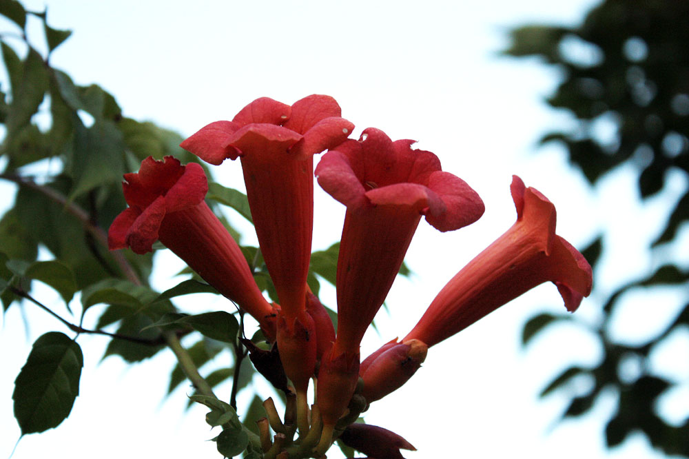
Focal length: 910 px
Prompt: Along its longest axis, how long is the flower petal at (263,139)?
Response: approximately 1.8 cm

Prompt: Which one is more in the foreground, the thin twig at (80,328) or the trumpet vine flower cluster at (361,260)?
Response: the trumpet vine flower cluster

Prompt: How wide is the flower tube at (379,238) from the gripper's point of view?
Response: approximately 3.8 cm

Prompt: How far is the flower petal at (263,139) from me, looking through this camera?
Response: approximately 22.1 cm

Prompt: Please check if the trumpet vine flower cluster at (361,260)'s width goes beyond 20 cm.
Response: nope

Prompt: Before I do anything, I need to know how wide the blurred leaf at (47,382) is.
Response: approximately 1.7 cm

